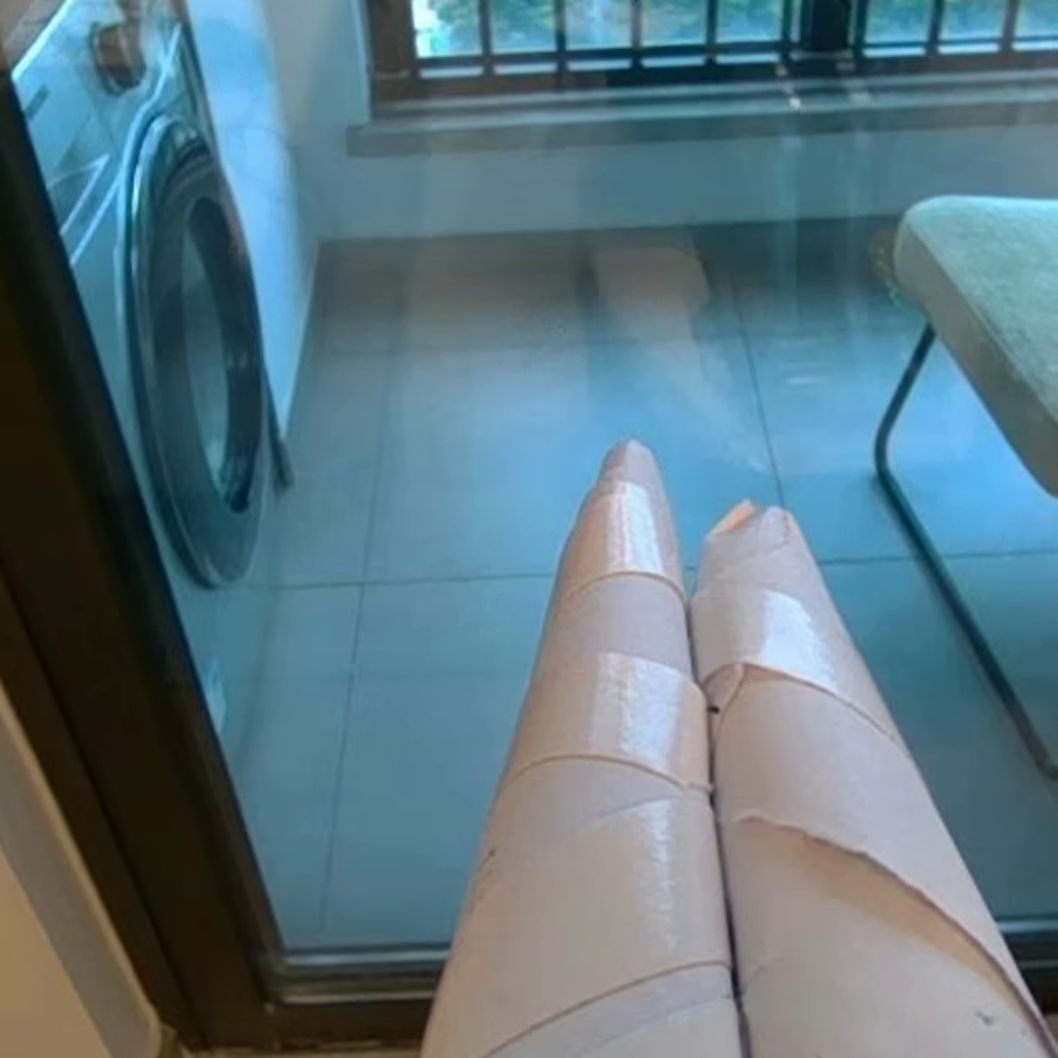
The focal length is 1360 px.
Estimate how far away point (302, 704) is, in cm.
108.6
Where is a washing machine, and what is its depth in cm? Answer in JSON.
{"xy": [105, 74], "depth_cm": 72.8}
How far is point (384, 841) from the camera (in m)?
1.222
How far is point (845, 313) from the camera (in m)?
0.845
